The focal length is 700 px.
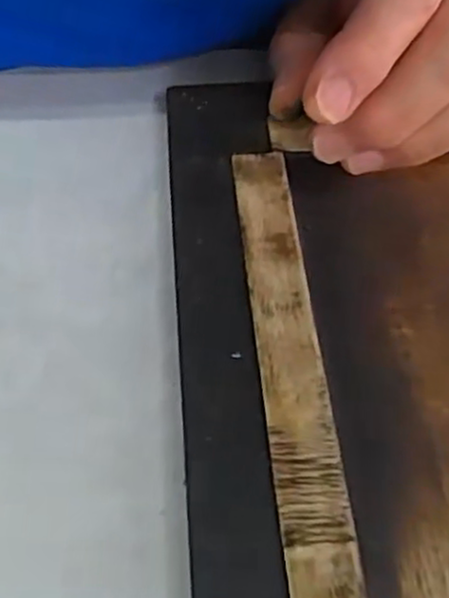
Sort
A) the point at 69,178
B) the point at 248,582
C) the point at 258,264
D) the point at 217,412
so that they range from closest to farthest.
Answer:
the point at 248,582
the point at 217,412
the point at 258,264
the point at 69,178

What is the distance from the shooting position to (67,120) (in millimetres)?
247

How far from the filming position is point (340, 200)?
0.215m

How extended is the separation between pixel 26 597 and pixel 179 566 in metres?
0.034

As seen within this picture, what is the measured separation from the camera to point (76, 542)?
166 millimetres

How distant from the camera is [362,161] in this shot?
0.707 ft

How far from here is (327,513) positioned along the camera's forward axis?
0.161 metres

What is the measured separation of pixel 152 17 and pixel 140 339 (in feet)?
0.367

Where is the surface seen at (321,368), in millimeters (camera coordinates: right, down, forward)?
(25, 17, 181)

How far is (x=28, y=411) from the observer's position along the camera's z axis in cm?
18.4

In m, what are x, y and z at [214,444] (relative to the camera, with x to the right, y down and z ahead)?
(-0.002, 0.035, 0.174)

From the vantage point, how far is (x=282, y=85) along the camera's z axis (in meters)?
0.222

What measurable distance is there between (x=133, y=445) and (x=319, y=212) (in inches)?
3.46

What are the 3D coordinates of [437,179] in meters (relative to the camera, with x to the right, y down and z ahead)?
(0.068, -0.039, 0.220)

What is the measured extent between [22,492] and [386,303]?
0.106m

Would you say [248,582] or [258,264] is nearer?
[248,582]

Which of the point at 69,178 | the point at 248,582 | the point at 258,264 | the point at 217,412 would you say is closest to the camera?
the point at 248,582

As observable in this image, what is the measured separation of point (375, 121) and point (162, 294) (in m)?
0.078

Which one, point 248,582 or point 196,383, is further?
point 196,383

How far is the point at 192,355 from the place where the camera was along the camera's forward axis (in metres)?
0.188

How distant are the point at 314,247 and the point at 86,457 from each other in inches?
3.36

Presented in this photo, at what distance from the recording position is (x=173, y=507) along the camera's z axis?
17.0 centimetres

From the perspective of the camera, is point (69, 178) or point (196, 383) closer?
point (196, 383)
